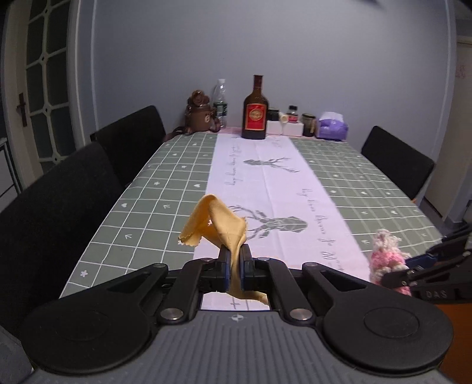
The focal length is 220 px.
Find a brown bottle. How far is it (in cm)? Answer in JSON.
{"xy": [256, 104], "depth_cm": 76.4}
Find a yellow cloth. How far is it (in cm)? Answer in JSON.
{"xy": [227, 228], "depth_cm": 14.9}
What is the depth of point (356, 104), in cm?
91.1
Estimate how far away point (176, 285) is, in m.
0.078
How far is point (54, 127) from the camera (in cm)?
100.4
